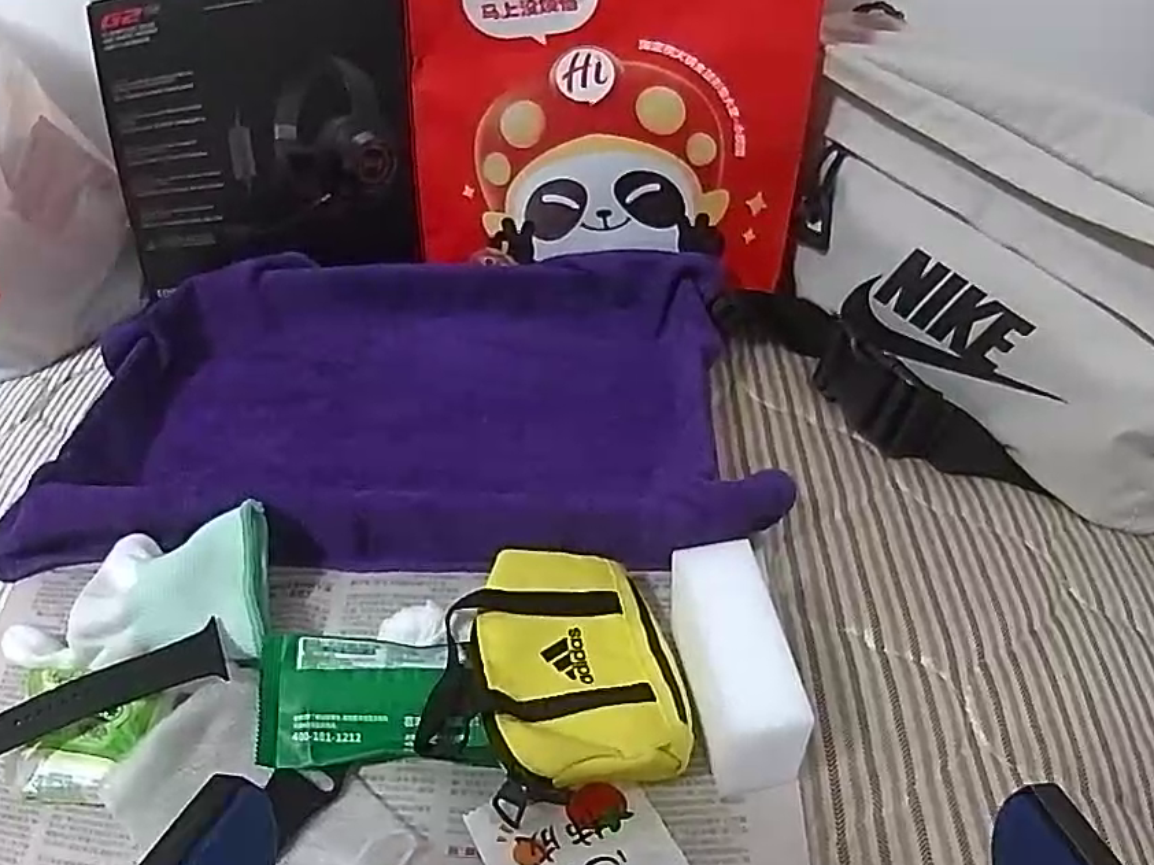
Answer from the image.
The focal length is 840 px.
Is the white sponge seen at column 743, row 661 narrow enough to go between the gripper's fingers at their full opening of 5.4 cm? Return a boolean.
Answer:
True
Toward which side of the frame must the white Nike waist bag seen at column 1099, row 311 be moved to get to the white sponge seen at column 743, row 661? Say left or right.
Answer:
Left.
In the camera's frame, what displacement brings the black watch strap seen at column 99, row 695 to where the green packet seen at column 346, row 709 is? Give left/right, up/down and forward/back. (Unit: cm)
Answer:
Right by 10.1 cm, down by 0.3 cm, forward by 2.4 cm.
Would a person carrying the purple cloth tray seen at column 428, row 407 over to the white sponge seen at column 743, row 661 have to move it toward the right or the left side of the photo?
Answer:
Right.
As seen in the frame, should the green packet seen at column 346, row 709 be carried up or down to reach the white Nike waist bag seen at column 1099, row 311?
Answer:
Up.
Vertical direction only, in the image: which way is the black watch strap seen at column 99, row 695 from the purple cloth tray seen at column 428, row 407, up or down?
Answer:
Down.
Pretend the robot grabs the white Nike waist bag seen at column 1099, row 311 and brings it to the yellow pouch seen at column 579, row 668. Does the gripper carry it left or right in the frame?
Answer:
Left.
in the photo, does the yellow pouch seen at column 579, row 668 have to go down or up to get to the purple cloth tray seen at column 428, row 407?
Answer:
Up.
